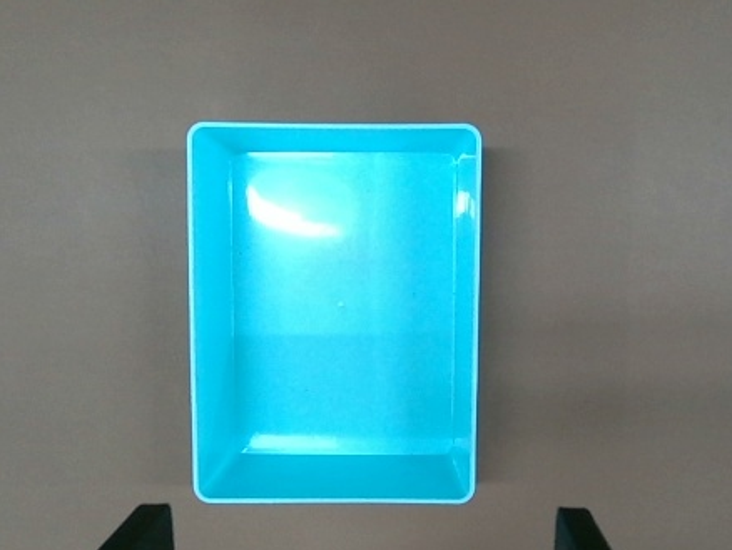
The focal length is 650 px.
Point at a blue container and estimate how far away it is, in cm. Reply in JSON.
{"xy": [335, 234], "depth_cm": 63.5}
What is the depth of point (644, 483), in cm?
66.4
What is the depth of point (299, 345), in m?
0.645
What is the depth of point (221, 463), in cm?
60.6
